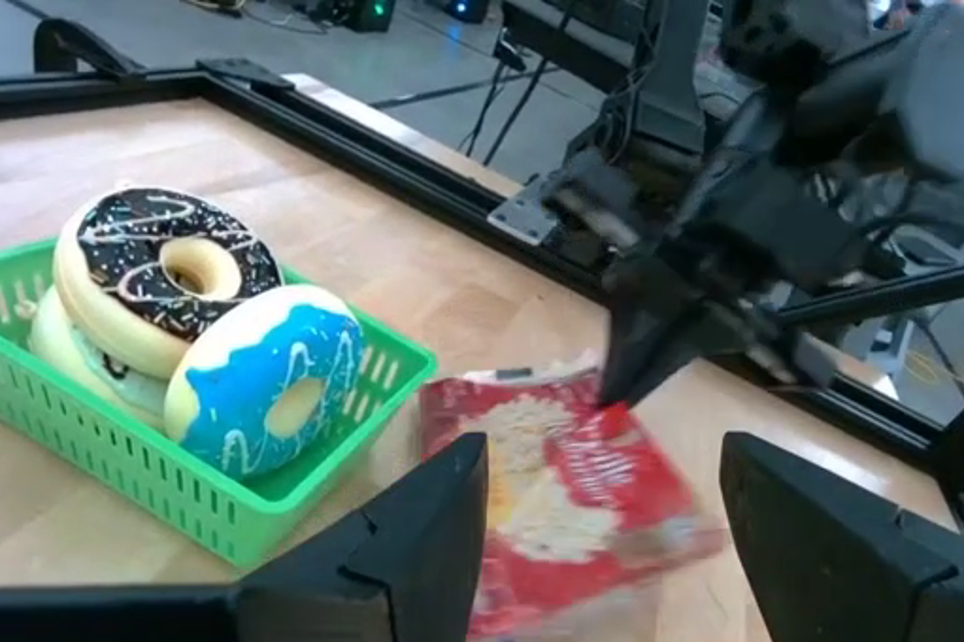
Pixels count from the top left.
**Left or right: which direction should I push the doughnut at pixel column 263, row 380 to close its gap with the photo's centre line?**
right

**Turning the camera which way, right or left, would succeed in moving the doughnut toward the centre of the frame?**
left

